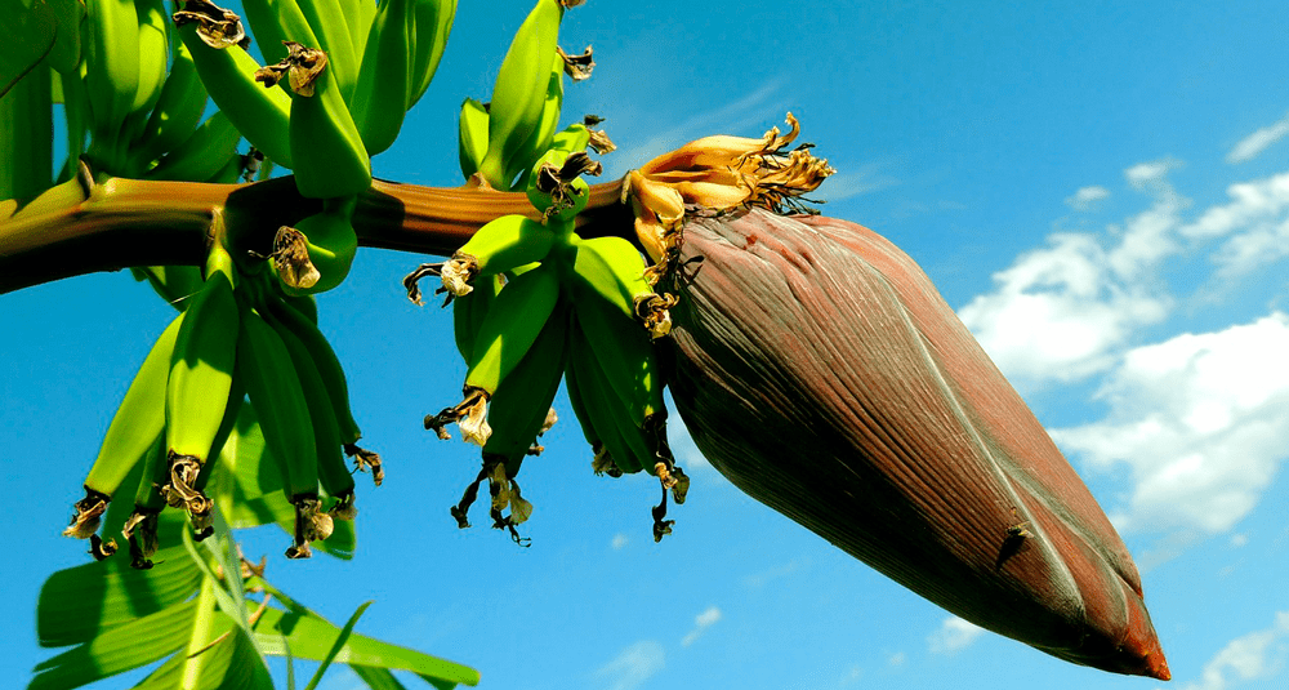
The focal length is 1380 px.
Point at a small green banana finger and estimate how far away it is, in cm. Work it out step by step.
Location: (284, 424)
Edge pixels: (250, 308), (310, 553)
Size in pixels = √((310 - 250)² + (553 - 308)²) = 252 px
Physical size ≈ 10.7 cm
Distance from the camera = focal length × physical size / size in pixels = 1380 × 10.7 / 252 = 58.6 cm
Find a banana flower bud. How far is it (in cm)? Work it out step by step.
Location: (893, 432)
Edge pixels: (646, 219), (1168, 676)
Size in pixels = √((1168 - 646)² + (676 - 219)²) = 694 px
Physical size ≈ 28.4 cm
Distance from the camera = focal length × physical size / size in pixels = 1380 × 28.4 / 694 = 56.5 cm
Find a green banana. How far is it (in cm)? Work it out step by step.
Location: (201, 382)
Edge pixels: (199, 529), (219, 245)
Size in pixels = √((219 - 199)² + (529 - 245)²) = 285 px
Physical size ≈ 11.6 cm
Distance from the camera = focal length × physical size / size in pixels = 1380 × 11.6 / 285 = 56.2 cm
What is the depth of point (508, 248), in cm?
58.1
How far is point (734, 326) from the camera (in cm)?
56.8
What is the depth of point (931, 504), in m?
0.550
